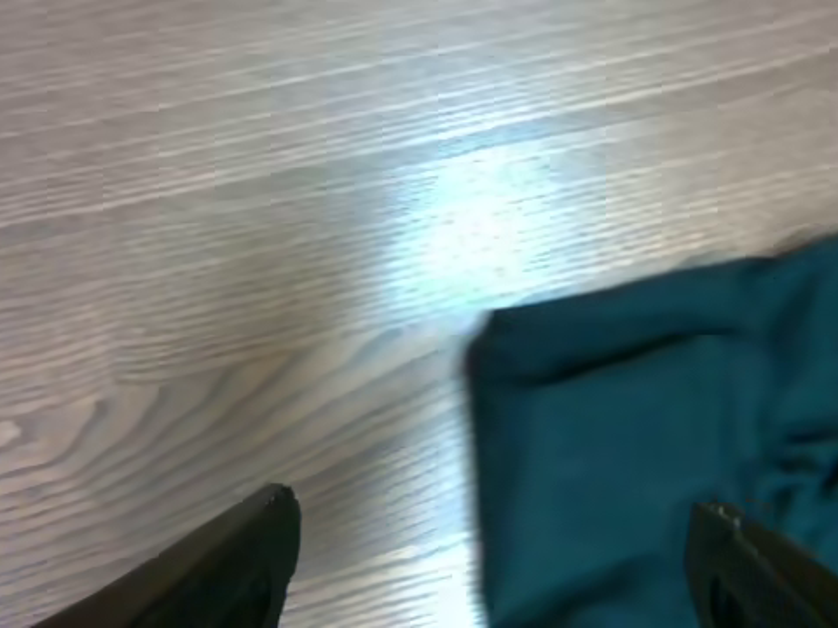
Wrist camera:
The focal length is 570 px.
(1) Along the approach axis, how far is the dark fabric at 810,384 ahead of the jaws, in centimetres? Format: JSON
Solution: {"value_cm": 21.4}
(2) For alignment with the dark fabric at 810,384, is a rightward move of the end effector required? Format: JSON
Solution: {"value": true}
